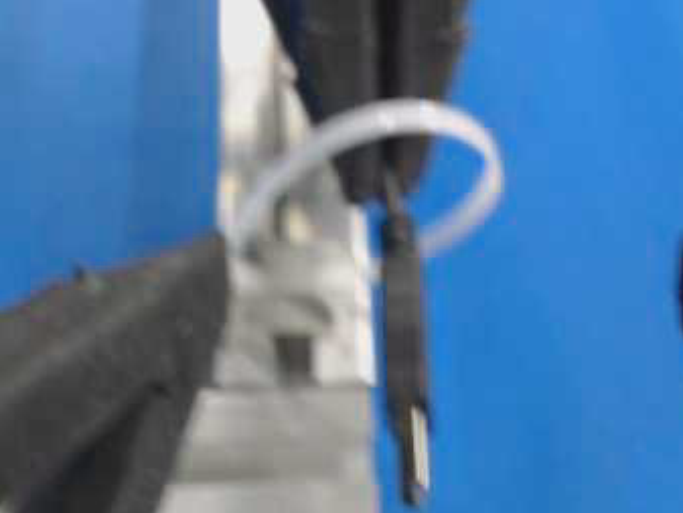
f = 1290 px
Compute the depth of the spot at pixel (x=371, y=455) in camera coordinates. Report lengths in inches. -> 9.4 in.
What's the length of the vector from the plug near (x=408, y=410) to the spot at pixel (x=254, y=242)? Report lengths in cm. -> 6.4 cm.
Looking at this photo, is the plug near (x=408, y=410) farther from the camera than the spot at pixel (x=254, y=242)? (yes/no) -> No.
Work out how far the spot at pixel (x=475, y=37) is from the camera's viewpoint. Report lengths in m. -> 0.335 m.
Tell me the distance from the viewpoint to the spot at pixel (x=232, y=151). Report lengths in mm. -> 270 mm.
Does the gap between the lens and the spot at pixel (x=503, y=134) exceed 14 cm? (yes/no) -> Yes.
